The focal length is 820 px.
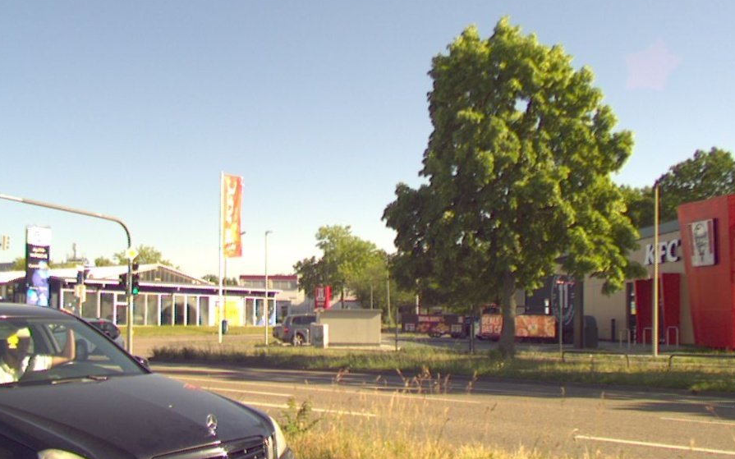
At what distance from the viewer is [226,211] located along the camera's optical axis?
43918mm

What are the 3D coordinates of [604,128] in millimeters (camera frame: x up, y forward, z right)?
(3043, 27583, 7314)

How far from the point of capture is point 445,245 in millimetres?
26726

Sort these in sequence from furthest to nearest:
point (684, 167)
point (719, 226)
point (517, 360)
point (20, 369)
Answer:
point (684, 167) > point (719, 226) > point (517, 360) > point (20, 369)

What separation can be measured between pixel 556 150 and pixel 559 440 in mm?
18661

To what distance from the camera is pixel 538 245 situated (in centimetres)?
2692

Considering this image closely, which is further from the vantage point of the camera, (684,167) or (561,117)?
(684,167)

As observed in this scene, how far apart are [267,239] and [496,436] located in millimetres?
35700

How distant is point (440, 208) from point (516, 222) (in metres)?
2.39

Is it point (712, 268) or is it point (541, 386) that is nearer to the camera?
point (541, 386)

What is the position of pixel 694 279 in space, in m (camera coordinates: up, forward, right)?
(-2.14, 36.58, 13.42)

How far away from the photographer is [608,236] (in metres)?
26.5

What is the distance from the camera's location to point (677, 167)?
81.1m

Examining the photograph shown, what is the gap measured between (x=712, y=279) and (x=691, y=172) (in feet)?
162

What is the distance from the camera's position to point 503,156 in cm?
2625

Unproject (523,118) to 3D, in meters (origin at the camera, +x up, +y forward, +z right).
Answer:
(3.52, 28.64, 5.04)

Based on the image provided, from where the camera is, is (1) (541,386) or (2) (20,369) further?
(1) (541,386)

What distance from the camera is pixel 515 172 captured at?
26.9m

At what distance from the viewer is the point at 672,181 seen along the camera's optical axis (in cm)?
8515

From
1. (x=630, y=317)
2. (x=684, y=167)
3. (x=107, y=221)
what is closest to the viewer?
(x=107, y=221)

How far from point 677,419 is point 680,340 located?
941 inches

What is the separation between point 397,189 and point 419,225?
153 centimetres

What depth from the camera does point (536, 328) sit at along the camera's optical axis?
3244 cm
